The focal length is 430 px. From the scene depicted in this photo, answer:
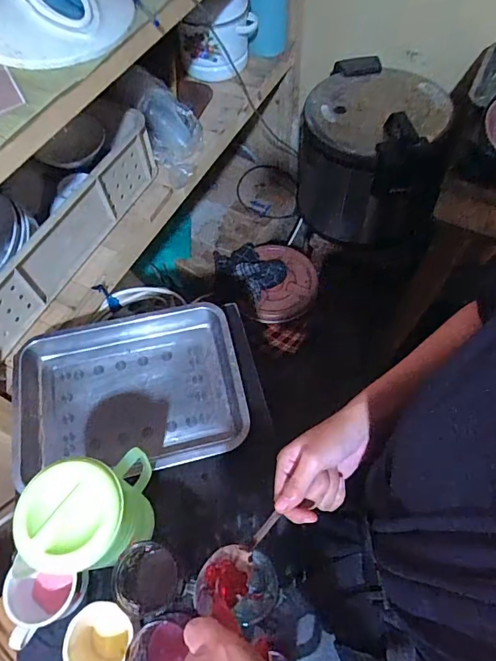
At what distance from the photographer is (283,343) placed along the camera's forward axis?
4.672ft

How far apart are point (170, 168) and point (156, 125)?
107 mm

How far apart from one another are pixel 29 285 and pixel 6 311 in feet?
0.207

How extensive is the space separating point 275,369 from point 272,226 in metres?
0.553

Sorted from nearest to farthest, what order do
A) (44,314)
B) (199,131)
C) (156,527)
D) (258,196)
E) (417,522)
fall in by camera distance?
(417,522), (156,527), (44,314), (199,131), (258,196)

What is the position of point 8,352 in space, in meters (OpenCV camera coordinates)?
(-0.435, 0.040, 0.787)

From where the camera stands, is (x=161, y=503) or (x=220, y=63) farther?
(x=220, y=63)

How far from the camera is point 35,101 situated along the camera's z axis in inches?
24.46

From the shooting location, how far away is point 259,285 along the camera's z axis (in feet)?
4.304

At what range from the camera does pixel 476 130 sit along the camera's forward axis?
1.092 meters

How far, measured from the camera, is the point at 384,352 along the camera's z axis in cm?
169.8

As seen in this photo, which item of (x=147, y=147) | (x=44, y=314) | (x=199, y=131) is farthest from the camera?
(x=199, y=131)

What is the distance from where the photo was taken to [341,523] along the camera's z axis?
0.447 m

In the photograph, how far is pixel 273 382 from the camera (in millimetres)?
1699

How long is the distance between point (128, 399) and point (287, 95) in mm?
1306

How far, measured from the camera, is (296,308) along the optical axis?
1332 millimetres

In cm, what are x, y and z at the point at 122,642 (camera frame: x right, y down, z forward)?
(-15.7, 39.1, 54.5)

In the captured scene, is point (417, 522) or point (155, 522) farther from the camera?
point (155, 522)

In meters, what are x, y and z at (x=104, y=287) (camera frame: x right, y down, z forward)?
(-0.299, -0.091, 0.900)

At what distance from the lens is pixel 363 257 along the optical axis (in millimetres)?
1423

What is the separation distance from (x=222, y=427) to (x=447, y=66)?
1.379 m

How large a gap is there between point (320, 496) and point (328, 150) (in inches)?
36.73

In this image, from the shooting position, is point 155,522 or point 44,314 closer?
point 155,522
